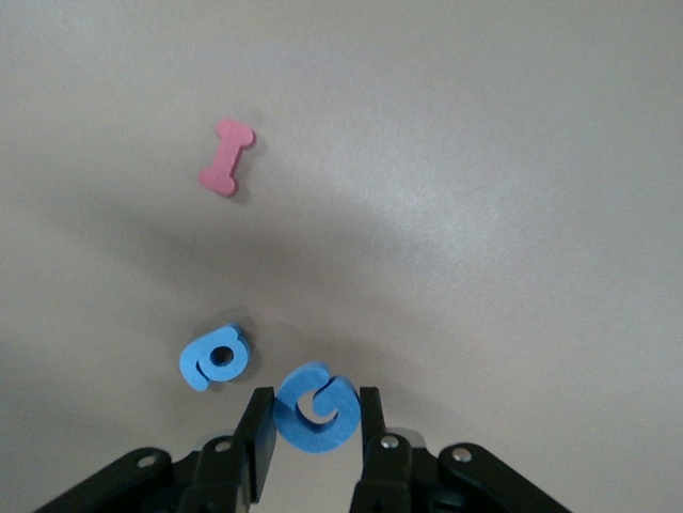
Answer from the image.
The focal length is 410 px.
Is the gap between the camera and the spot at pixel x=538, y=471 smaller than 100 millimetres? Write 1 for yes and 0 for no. 0
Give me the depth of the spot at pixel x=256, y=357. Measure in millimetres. Around 199 millimetres.
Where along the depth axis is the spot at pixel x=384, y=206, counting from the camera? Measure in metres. 0.19 metres, roughly.
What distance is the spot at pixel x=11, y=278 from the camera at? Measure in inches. Approximately 8 inches.
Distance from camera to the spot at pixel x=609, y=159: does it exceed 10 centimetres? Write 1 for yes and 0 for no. 1
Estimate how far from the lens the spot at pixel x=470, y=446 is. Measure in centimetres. 11 centimetres from the camera.
